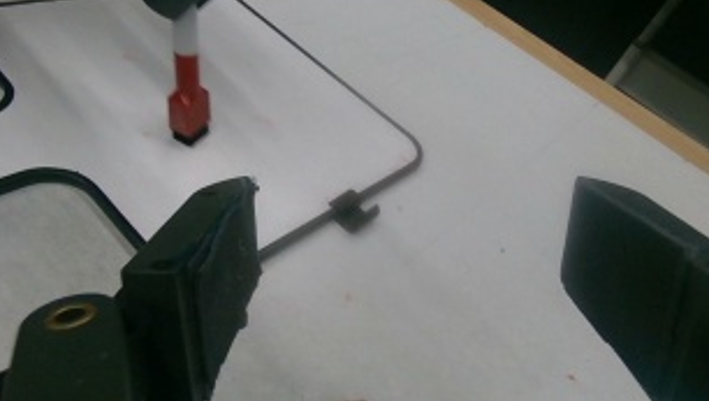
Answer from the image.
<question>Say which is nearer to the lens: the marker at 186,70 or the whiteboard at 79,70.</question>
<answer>The marker</answer>
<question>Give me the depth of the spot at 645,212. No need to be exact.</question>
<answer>81 mm</answer>
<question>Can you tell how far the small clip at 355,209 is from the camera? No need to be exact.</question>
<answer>238 mm</answer>
